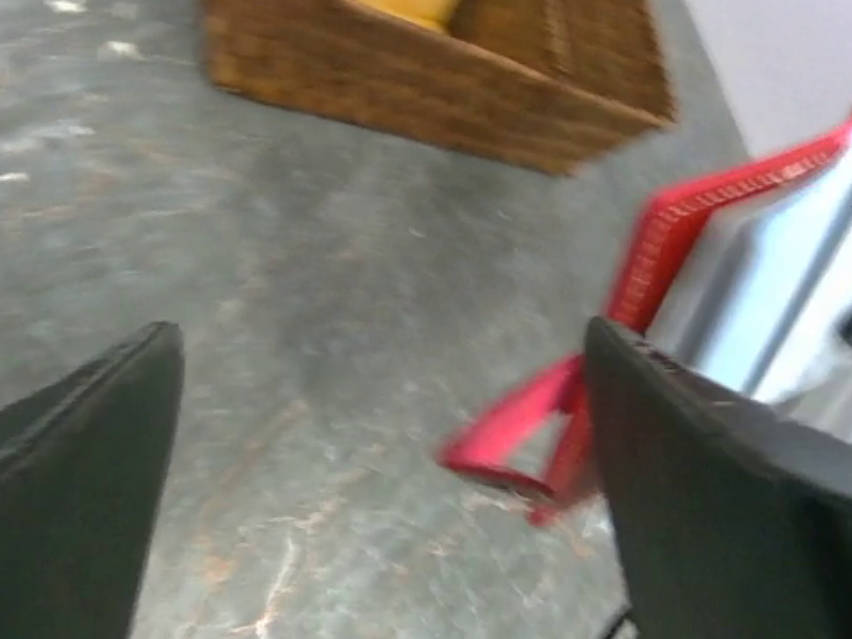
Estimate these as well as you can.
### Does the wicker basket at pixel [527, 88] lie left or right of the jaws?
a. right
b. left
a

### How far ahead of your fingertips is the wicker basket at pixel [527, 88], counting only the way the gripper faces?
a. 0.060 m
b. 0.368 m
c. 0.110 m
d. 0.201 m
d

